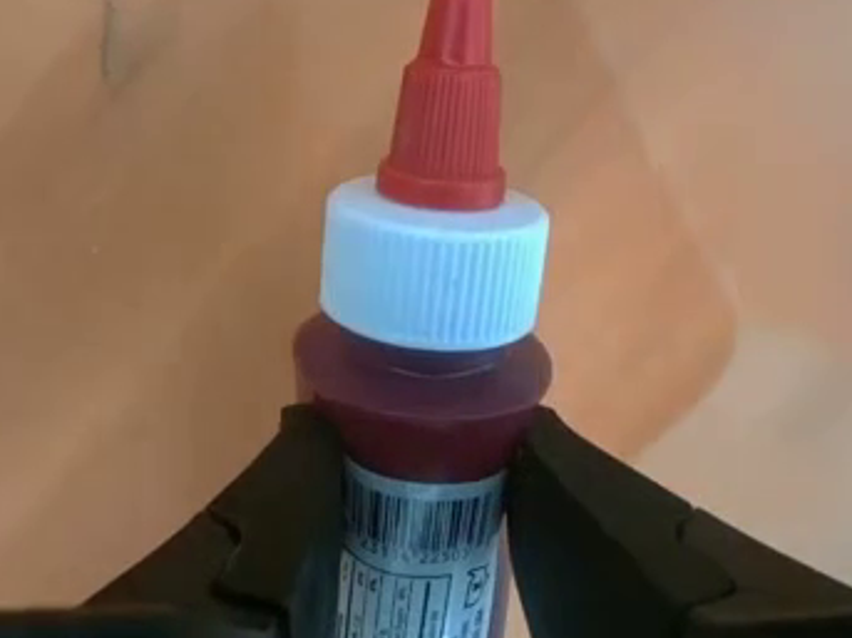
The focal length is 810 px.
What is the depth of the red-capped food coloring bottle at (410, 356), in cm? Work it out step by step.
Real size: about 3.1 cm
Endpoints: (296, 359), (545, 354)
Size in pixels = sqrt((545 - 296)^2 + (359 - 354)^2) = 249 px
Depth = focal length * real size / size in pixels = 810 * 3.1 / 249 = 10.1 cm
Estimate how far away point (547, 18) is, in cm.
14.6
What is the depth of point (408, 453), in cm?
9.3
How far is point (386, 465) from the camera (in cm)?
9.4
